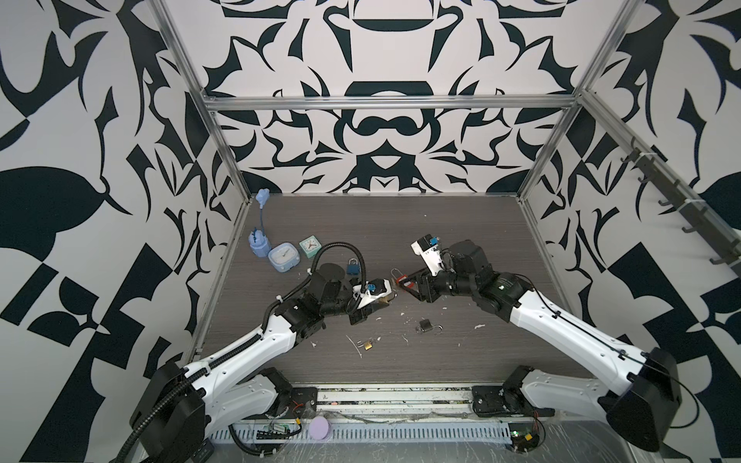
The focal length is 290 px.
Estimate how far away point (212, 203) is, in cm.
103.5
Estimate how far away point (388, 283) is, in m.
0.667
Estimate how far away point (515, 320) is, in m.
0.535
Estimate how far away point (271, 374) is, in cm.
66.8
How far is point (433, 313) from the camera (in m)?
0.918
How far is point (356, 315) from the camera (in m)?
0.694
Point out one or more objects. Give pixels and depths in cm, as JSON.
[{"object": "purple round lid", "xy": [318, 425], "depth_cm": 64.5}, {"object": "blue flower toy", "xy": [260, 246], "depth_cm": 99.9}, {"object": "white cable duct", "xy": [222, 433], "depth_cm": 71.2}, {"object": "black padlock", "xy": [425, 325], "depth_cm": 88.5}]
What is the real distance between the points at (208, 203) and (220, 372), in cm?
72.0
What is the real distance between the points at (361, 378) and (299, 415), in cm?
17.8
